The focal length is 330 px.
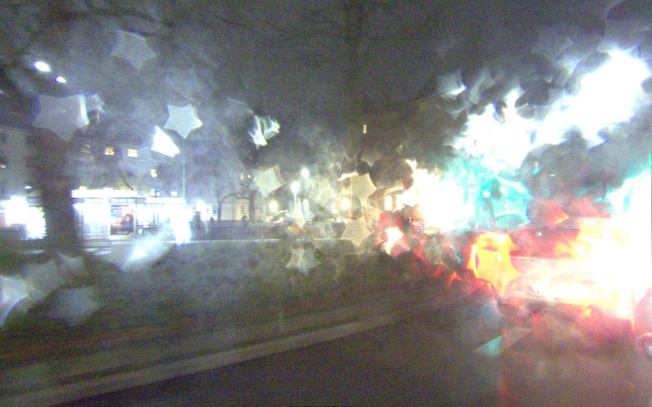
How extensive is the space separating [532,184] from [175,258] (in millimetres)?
49725

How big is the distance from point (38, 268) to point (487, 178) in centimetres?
1464

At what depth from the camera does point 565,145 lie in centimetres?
4498

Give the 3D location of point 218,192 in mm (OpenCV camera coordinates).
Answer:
(-19225, -2199, 58202)

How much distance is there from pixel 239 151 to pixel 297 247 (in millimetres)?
31445

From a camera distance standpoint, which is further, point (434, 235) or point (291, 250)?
point (434, 235)

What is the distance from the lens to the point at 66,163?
536cm

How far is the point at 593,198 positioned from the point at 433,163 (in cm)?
1880

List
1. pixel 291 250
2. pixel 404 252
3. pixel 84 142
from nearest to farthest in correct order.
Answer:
pixel 404 252
pixel 291 250
pixel 84 142

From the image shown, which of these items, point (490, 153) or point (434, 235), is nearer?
point (434, 235)

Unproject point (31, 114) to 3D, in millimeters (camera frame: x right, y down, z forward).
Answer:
(-4487, -1326, 5049)

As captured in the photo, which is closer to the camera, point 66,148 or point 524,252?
point 524,252

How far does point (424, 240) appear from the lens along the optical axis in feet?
30.5

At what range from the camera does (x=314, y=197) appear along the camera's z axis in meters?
40.1

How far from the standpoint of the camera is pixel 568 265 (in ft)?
13.6

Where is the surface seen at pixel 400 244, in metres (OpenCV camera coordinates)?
(1.91, 0.98, 8.92)

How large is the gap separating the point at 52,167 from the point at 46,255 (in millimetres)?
1307

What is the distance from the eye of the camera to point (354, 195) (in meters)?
8.61

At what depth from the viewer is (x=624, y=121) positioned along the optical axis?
5000 centimetres

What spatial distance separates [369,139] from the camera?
5194 cm

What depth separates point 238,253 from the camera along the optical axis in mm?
7459

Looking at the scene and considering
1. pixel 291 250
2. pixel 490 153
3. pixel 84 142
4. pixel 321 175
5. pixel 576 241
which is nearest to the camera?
pixel 576 241

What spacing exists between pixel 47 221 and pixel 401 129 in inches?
311
